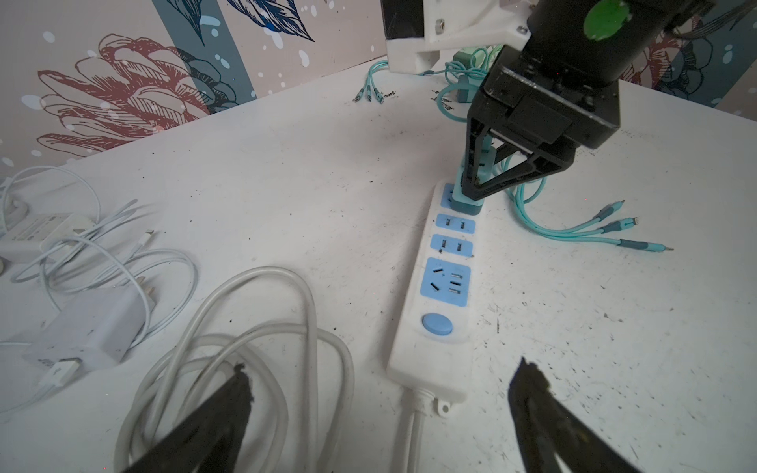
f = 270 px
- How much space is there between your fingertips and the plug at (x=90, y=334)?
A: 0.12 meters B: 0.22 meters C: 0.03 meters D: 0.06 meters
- B
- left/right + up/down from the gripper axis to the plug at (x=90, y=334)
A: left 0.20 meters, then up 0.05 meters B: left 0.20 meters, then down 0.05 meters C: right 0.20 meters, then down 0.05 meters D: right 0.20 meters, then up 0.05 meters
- B
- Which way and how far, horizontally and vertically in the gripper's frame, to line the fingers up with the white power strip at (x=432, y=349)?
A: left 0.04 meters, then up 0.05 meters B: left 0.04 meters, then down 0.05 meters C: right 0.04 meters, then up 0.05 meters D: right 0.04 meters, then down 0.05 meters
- D
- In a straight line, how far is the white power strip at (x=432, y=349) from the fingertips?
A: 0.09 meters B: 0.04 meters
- A
